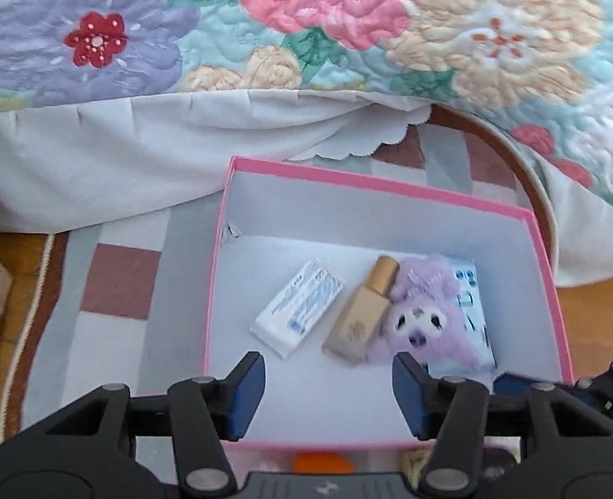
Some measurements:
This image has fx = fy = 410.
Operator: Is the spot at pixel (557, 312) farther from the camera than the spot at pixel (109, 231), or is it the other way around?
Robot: the spot at pixel (109, 231)
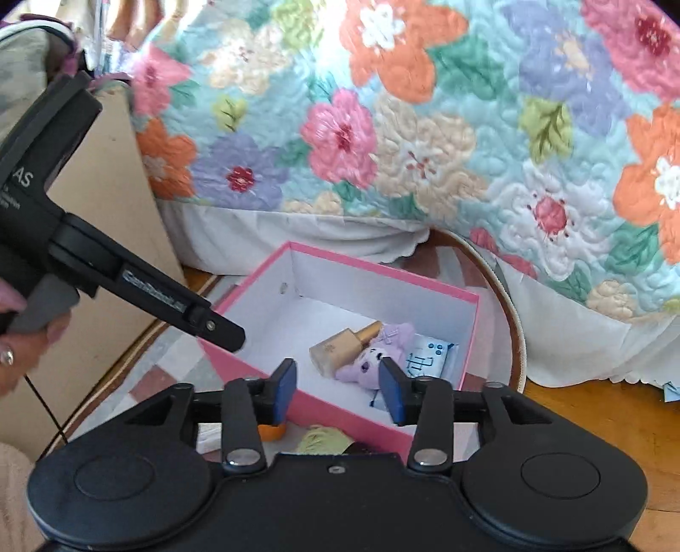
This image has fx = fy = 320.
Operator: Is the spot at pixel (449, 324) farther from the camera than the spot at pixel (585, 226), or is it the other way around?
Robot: the spot at pixel (449, 324)
